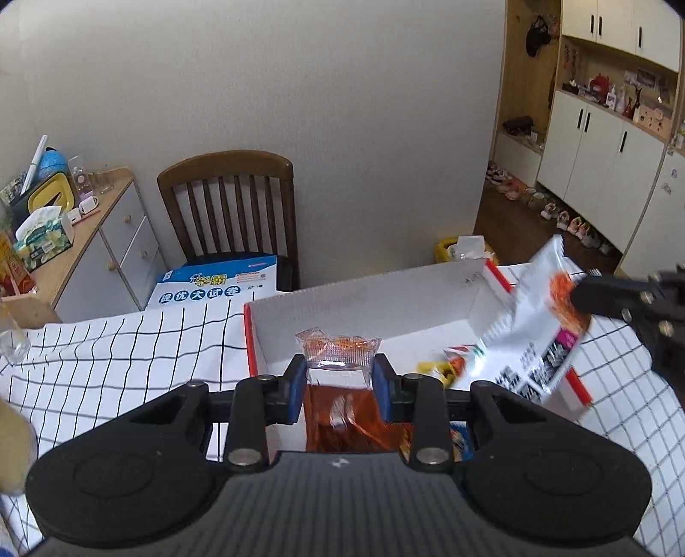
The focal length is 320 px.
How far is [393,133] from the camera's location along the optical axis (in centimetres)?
96.6

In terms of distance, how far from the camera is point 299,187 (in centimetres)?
103.3

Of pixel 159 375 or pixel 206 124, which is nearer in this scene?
pixel 159 375

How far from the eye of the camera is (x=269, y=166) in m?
0.852

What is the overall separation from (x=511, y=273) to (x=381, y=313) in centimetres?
27.9

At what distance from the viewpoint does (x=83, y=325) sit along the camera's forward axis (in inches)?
16.20

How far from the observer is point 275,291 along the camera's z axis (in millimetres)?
877

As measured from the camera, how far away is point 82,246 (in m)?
0.551

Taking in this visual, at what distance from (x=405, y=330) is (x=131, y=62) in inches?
39.36

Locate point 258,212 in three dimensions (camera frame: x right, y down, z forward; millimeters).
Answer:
(-259, -235, 995)

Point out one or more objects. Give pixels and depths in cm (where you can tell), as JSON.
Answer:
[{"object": "large silver noodle bag", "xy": [535, 330]}, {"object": "wooden chair", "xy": [231, 206], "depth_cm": 100.0}, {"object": "blue booklet", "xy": [214, 285], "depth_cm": 91.7}, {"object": "cluttered cabinet", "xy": [86, 240], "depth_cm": 57.0}]

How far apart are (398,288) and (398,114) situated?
2.669 feet

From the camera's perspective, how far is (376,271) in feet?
4.457

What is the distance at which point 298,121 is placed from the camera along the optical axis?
0.880m

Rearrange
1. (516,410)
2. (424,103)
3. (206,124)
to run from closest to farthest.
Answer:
(516,410), (206,124), (424,103)

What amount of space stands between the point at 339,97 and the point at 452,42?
16.96 inches

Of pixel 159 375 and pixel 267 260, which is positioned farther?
pixel 267 260

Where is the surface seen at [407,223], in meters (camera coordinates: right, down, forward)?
(0.269, -0.243, 1.229)
